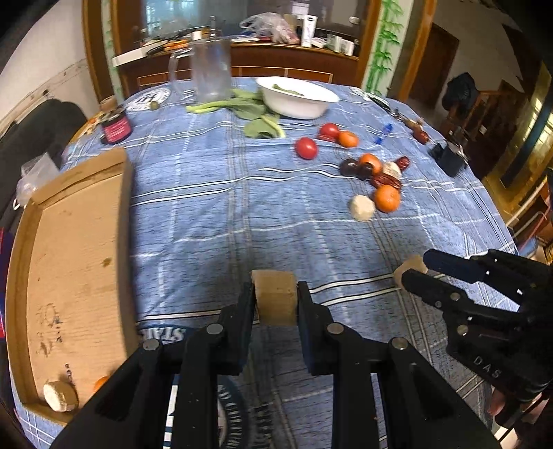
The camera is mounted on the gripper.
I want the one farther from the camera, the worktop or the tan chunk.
worktop
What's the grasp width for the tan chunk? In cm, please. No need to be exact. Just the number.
2
